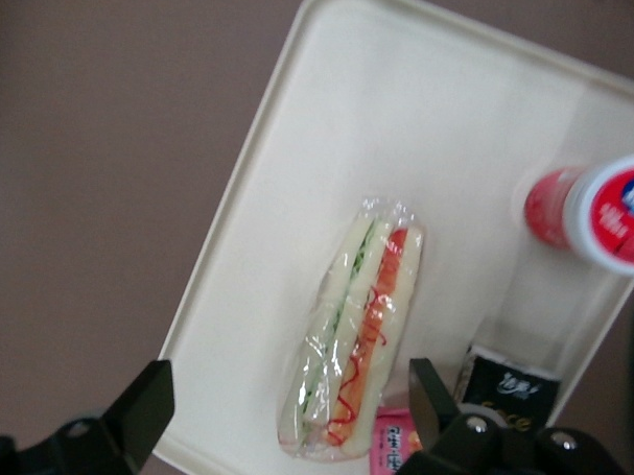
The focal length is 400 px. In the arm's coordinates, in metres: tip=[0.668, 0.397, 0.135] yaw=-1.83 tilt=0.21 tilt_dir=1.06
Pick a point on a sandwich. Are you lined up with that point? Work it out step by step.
Sandwich: pixel (352, 334)
Where the gripper would land: (333, 303)
Offset right in the picture ≈ 0.012 m
Offset up in the picture ≈ -0.014 m
Picture right, in the arm's axes = (cos(yaw), sin(yaw)) = (cos(-1.83), sin(-1.83)) = (-0.256, -0.967)
Picture up, in the arm's axes = (-sin(yaw), cos(yaw)) = (0.967, -0.256)
Move = offset right × picture right + offset up × picture up = 0.012 × (-0.256, -0.967) + (-0.014) × (0.967, -0.256) = (-0.017, -0.008) m
Goal = tip + move = (0.668, 0.397) + (-0.017, -0.008) = (0.651, 0.389) m
Length of the move = √((-0.017)² + (-0.008)²) = 0.019 m
Lined up (within 0.02 m)? 0.019 < 0.02, so yes
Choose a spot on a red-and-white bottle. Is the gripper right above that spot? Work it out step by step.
Red-and-white bottle: pixel (596, 209)
Where the gripper would land: (333, 303)
Offset right in the picture ≈ 0.127 m
Offset up in the picture ≈ 0.055 m
Picture right, in the arm's axes = (cos(yaw), sin(yaw)) = (cos(-1.83), sin(-1.83)) = (-0.256, -0.967)
Picture up, in the arm's axes = (-sin(yaw), cos(yaw)) = (0.967, -0.256)
Move = offset right × picture right + offset up × picture up = 0.127 × (-0.256, -0.967) + 0.055 × (0.967, -0.256) = (0.021, -0.137) m
Goal = tip + move = (0.668, 0.397) + (0.021, -0.137) = (0.689, 0.260) m
Length of the move = √(0.021² + (-0.137)²) = 0.139 m
Lined up (within 0.02 m)? 0.139 ≥ 0.02, so no
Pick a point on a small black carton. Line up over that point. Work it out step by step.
Small black carton: pixel (509, 389)
Where the gripper would land: (333, 303)
Offset right in the picture ≈ 0.104 m
Offset up in the picture ≈ -0.058 m
Picture right, in the arm's axes = (cos(yaw), sin(yaw)) = (cos(-1.83), sin(-1.83)) = (-0.256, -0.967)
Picture up, in the arm's axes = (-sin(yaw), cos(yaw)) = (0.967, -0.256)
Move = offset right × picture right + offset up × picture up = 0.104 × (-0.256, -0.967) + (-0.058) × (0.967, -0.256) = (-0.083, -0.086) m
Goal = tip + move = (0.668, 0.397) + (-0.083, -0.086) = (0.585, 0.311) m
Length of the move = √((-0.083)² + (-0.086)²) = 0.120 m
Lined up before the move (within 0.02 m)? 0.120 ≥ 0.02, so no
